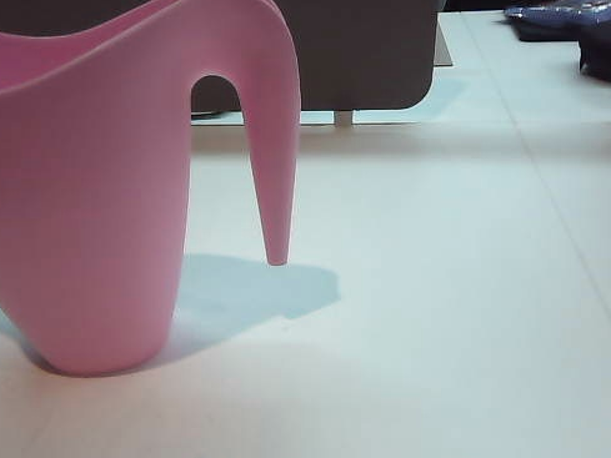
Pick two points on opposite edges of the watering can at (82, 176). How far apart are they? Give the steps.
Real span ≈ 20.0 cm
Opposite edges: (80, 32), (85, 374)
Span in pixels = sqrt((85 - 80)^2 + (374 - 32)^2) = 342 px
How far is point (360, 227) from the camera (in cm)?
49.4
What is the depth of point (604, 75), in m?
0.795
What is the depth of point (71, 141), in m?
0.250
